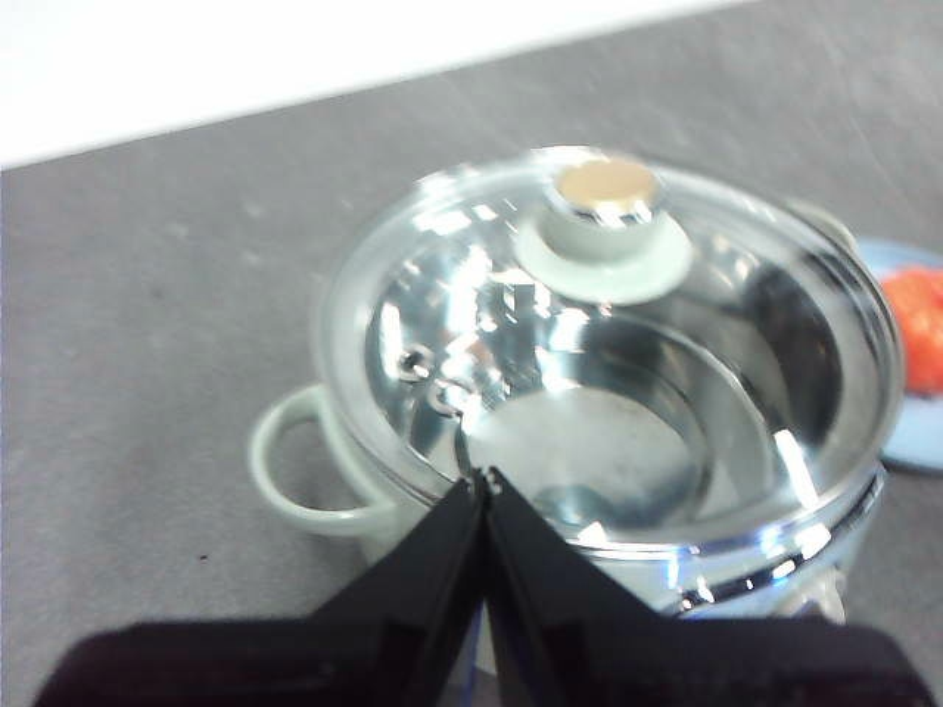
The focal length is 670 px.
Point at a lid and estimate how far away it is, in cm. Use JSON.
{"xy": [637, 338], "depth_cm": 39.1}
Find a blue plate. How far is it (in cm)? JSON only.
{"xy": [915, 445], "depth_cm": 39.4}
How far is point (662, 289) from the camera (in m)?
0.244
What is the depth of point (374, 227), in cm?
32.8
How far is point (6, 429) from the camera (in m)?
0.428
